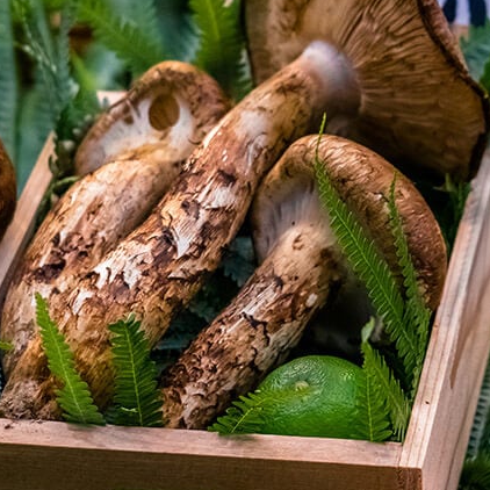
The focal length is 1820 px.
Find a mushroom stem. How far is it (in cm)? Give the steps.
Pixel: (184, 227)
Edges: (13, 415), (340, 56)
Span in pixels = sqrt((340 - 13)**2 + (415 - 56)**2) = 486 px
True span ~ 14.3 cm
Depth = focal length * true span / span in pixels = 1820 * 14.3 / 486 = 53.6 cm
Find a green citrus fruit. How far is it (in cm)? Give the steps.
Pixel: (315, 397)
Edges: (264, 409), (359, 390)
Span in pixels = sqrt((359 - 264)**2 + (409 - 390)**2) = 97 px
True span ~ 2.6 cm
Depth = focal length * true span / span in pixels = 1820 * 2.6 / 97 = 48.8 cm
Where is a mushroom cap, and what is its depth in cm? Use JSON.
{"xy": [370, 35], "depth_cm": 55.9}
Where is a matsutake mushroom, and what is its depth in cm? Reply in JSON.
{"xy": [305, 76], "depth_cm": 57.0}
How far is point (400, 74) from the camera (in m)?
0.561
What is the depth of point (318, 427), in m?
0.492
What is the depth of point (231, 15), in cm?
61.0
